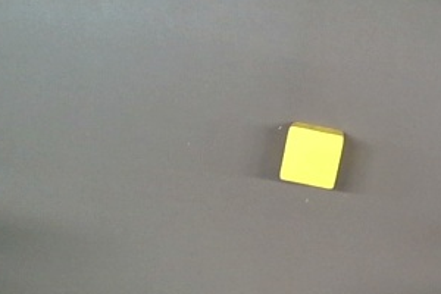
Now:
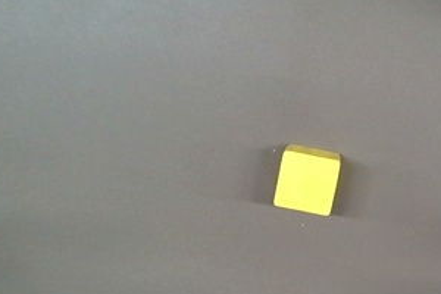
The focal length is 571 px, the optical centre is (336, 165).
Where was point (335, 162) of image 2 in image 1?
[339, 138]
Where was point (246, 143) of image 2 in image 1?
[253, 120]
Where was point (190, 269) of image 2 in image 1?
[198, 243]
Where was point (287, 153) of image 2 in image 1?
[292, 129]
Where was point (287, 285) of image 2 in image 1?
[292, 259]
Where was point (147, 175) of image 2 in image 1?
[158, 152]
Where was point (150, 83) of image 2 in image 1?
[161, 62]
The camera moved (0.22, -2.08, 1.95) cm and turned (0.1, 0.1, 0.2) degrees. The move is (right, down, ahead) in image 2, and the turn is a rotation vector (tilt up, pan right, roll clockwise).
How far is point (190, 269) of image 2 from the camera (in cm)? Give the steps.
In image 1: (198, 243)
Lens distortion: small
With the camera's turn undone = (198, 243) rotated by (-0.1, -0.1, -0.2) degrees = (197, 245)
Shift in y = 245 − 269 = -24 px
Pixels from centre = 245 − 165 = 80 px
Depth = (focal length × move down − pixels from centre × move ahead) / shift = (571 × (-2.08) − 80 × 1.95) / (-24) = (-1187.68 − 156) / (-24) = -1343.68 / (-24) = 56.0 cm
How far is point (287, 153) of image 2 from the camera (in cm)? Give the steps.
In image 1: (292, 129)
Lens distortion: small
With the camera's turn undone = (292, 129) rotated by (-0.1, -0.1, -0.2) degrees = (291, 130)
Shift in y = 130 − 153 = -23 px
Pixels from centre = 130 − 165 = -35 px
Depth = (focal length × move down − pixels from centre × move ahead) / shift = (571 × (-2.08) − (-35) × 1.95) / (-23) = (-1187.68 − (-68.25)) / (-23) = -1119.43 / (-23) = 48.7 cm
